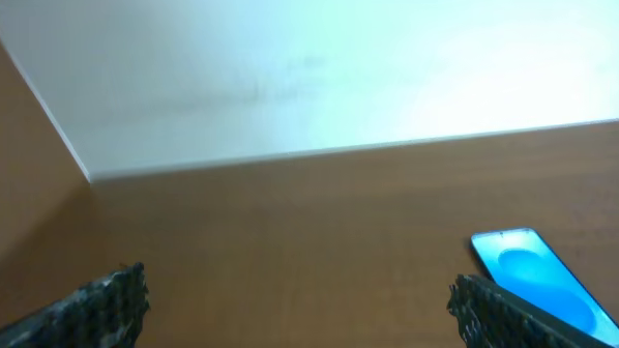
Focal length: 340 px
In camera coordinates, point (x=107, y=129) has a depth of 66.0 cm.
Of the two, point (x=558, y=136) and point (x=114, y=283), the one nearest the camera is point (x=114, y=283).
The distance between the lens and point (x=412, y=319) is 33.2 cm.
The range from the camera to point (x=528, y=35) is 50.9 cm.
